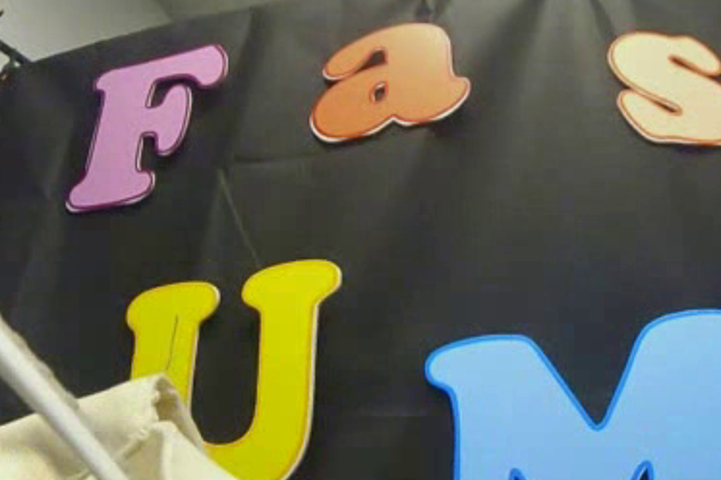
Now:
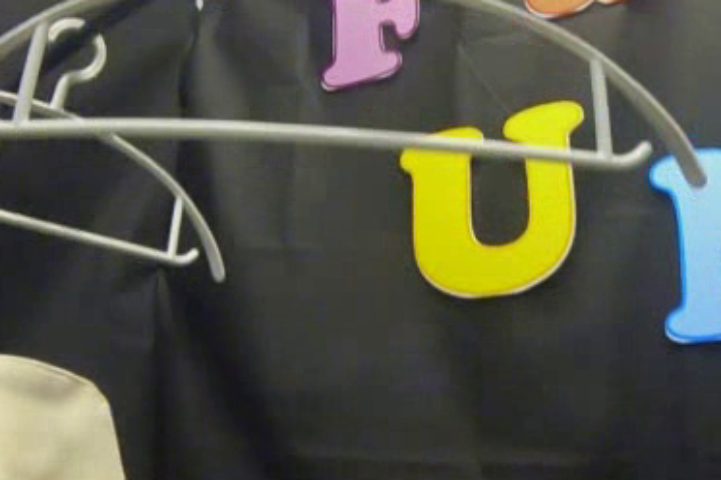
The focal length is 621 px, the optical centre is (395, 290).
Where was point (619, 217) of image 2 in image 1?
[376, 420]
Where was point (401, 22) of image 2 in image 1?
[164, 134]
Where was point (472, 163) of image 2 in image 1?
[201, 330]
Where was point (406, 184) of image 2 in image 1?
[128, 348]
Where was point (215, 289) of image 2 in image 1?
out of view
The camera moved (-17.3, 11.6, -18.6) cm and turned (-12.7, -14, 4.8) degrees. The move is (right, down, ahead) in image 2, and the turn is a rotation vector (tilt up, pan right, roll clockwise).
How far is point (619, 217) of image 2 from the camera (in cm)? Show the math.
In image 1: (376, 420)
Lens distortion: too large to triangulate
Estimated depth ≈ 81.5 cm
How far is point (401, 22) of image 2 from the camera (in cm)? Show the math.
In image 1: (164, 134)
Lens distortion: too large to triangulate
Estimated depth ≈ 101.7 cm
